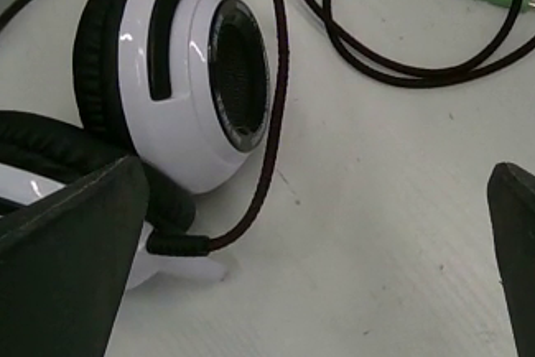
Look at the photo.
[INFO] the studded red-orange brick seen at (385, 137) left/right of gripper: not in the image
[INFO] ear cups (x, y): (170, 81)
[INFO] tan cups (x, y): tan cups not visible
